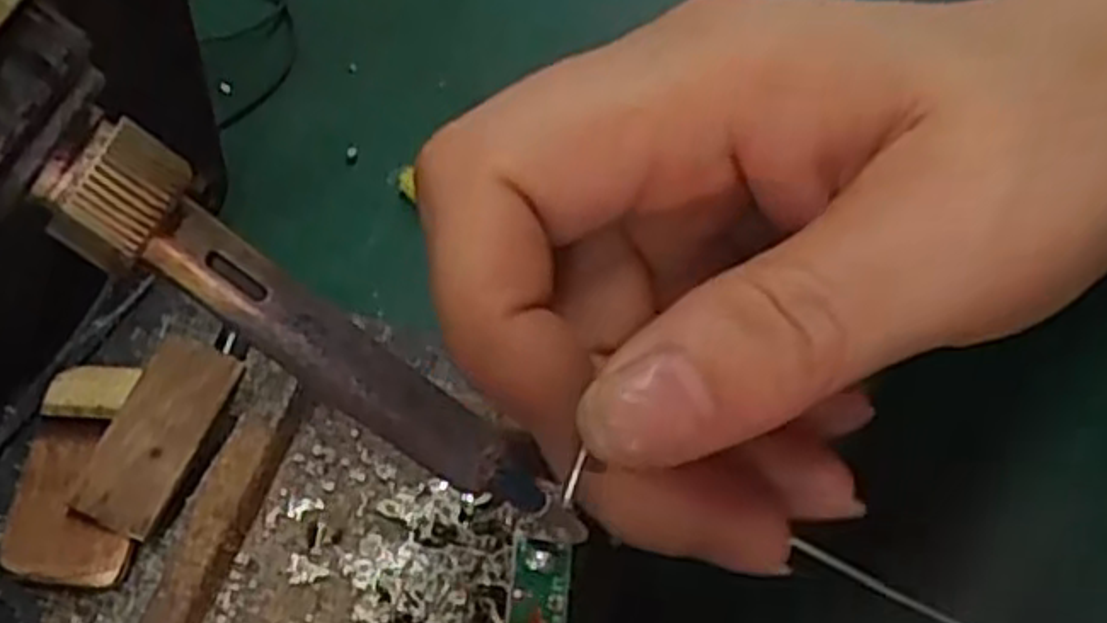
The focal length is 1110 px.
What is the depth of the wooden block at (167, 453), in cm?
21.1
